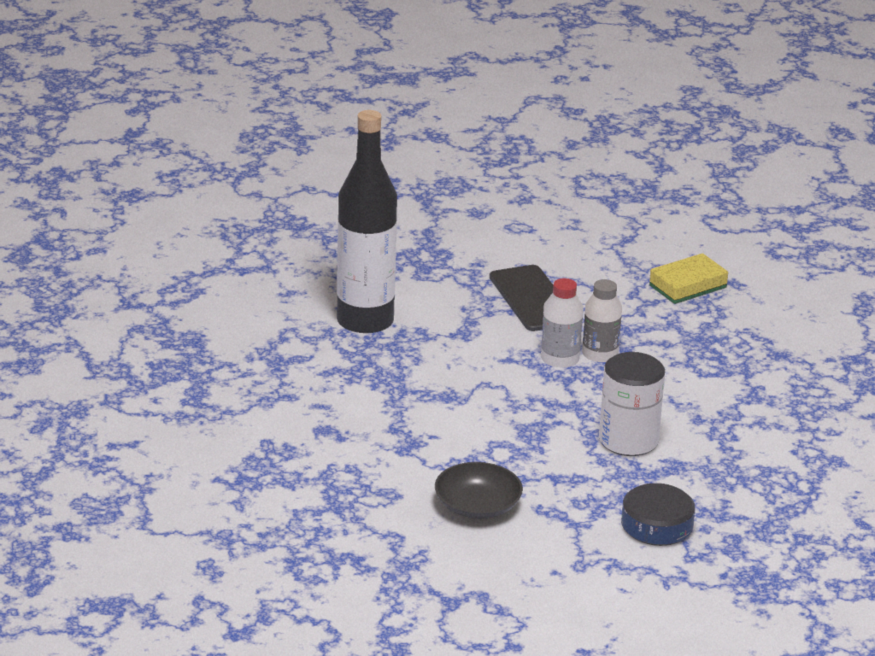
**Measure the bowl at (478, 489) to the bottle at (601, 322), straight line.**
1.1ft

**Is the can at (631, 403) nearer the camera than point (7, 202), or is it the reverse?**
the can at (631, 403)

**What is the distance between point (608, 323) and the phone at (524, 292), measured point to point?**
0.6ft

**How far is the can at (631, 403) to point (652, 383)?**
0.1ft

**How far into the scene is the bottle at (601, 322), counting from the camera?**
10.8ft

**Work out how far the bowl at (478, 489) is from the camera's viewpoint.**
10.1ft

